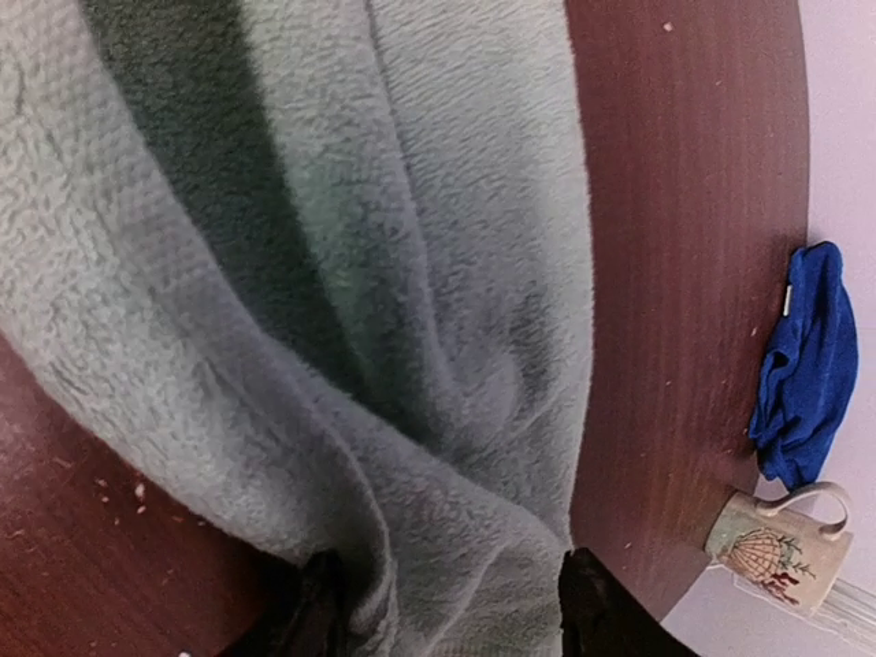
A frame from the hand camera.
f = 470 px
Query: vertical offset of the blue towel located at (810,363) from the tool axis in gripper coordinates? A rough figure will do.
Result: down by 0.07 meters
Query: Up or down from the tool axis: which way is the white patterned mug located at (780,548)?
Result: down
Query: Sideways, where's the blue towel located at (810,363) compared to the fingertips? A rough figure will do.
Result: right by 0.31 meters
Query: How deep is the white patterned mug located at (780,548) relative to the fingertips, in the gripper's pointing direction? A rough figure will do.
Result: 0.14 meters
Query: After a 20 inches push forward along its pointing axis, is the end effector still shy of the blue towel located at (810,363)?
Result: no
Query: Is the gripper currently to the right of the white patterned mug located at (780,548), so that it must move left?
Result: no
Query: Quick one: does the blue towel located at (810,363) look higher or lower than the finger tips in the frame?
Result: higher
